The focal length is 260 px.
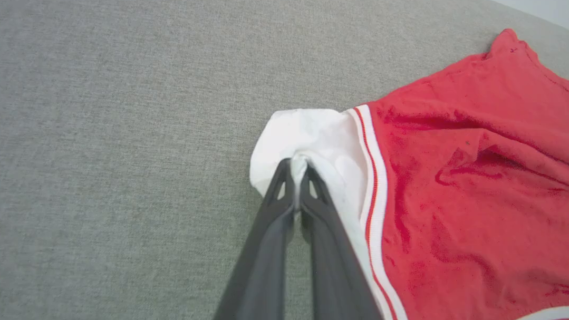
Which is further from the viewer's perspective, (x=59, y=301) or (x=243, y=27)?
(x=243, y=27)

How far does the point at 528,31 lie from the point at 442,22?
0.183m

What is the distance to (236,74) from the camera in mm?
186

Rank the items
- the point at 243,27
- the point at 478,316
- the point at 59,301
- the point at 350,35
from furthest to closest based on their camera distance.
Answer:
the point at 350,35 > the point at 243,27 > the point at 478,316 > the point at 59,301

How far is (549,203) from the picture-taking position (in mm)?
188

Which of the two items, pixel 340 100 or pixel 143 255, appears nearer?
pixel 143 255

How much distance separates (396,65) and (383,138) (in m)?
0.092

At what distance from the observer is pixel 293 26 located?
220 mm

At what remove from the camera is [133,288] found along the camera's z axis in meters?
0.131

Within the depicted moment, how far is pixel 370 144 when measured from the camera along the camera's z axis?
0.556ft

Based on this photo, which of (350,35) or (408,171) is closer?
(408,171)

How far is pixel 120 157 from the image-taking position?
0.492 ft

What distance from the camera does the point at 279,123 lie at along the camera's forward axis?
6.49 inches

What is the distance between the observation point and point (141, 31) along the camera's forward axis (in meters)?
0.185

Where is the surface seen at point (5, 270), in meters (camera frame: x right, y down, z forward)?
(-0.136, 0.054, 0.121)

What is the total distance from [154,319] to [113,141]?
10.1 centimetres

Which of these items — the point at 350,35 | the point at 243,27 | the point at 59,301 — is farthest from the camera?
the point at 350,35

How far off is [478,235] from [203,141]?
0.193m

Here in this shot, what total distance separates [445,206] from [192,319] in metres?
0.170

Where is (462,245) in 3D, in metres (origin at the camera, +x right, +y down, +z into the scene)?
(0.115, 0.055, 0.164)

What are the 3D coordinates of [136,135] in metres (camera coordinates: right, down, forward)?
(-0.091, -0.015, 0.156)

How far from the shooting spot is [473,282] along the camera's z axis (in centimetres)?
15.7

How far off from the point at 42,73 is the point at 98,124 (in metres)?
0.056
